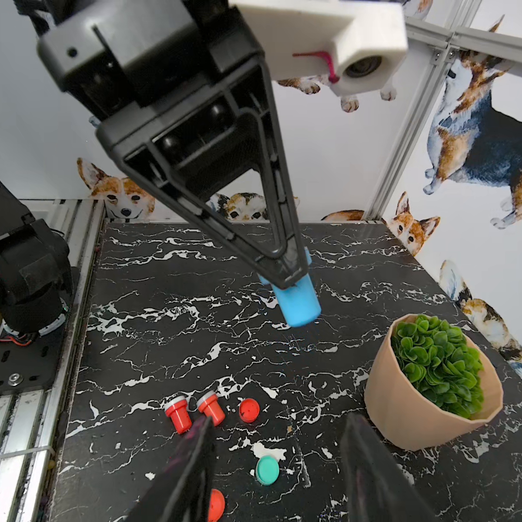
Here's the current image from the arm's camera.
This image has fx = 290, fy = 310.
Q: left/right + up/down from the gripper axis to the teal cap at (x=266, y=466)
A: Left: 2.0 cm; down: 25.4 cm.
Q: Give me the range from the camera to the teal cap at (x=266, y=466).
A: 33.4 cm.
